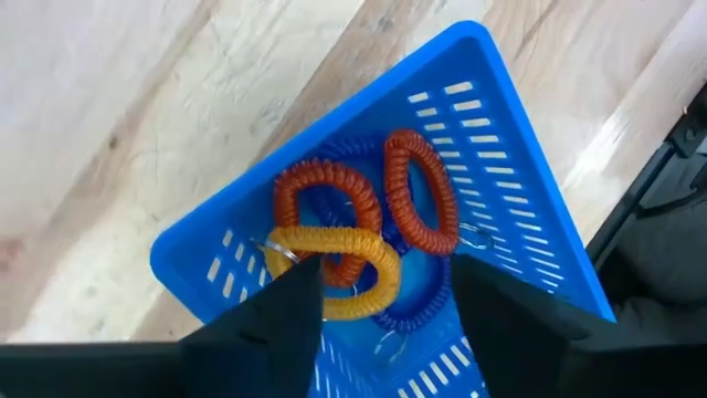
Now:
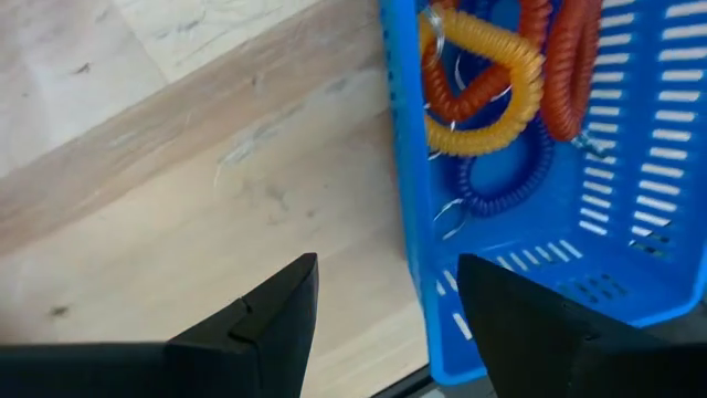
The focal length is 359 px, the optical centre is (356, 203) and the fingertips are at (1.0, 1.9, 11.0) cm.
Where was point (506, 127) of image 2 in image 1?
[382, 291]
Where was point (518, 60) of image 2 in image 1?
[362, 247]
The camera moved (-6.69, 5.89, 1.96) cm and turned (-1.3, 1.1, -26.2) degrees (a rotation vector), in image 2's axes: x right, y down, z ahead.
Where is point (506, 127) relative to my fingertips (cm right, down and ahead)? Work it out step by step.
Match in image 1: (382, 291)
Lens distortion: small
Without the rotation = (382, 291) rotated by (1.3, -1.1, 26.2) degrees = (336, 284)
Shift in x = 336 - 506 = -170 px
Pixels from centre = 336 - 356 = -20 px
Depth = (focal length * move right - pixels from centre * move ahead) / shift = (359 * (-6.69) - (-20) * 1.96) / (-170) = (-2401.71 - (-39.2)) / (-170) = -2362.51 / (-170) = 13.9 cm
Right of the camera = (x - centre x) * depth / focal length = (506 - 356) * 13.9 / 359 = 5.8 cm
Down from the camera = (y - centre y) * depth / focal length = (127 - 203) * 13.9 / 359 = -2.9 cm
Offset = (right, down, depth) - fingertips = (5.8, -2.9, 13.9) - (1.0, 1.9, 11.0) = (4.8, -4.8, 2.9) cm
If I closed now, would that point be between the fingertips? no
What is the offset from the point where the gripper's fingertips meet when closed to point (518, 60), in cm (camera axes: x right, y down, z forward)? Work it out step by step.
Match in image 1: (362, 247)
Lens distortion: small
Without the rotation = (362, 247) rotated by (1.3, -1.1, 26.2) degrees = (337, 236)
Shift in x = 337 - 518 = -181 px
Pixels from centre = 337 - 356 = -19 px
Depth = (focal length * move right - pixels from centre * move ahead) / shift = (359 * (-6.69) - (-19) * 1.96) / (-181) = (-2401.71 - (-37.24)) / (-181) = -2364.47 / (-181) = 13.1 cm
Right of the camera = (x - centre x) * depth / focal length = (518 - 356) * 13.1 / 359 = 5.9 cm
Down from the camera = (y - centre y) * depth / focal length = (60 - 203) * 13.1 / 359 = -5.2 cm
Offset = (right, down, depth) - fingertips = (5.9, -5.2, 13.1) - (1.0, 1.9, 11.0) = (4.9, -7.1, 2.1) cm
If I closed now, would that point be between the fingertips? no
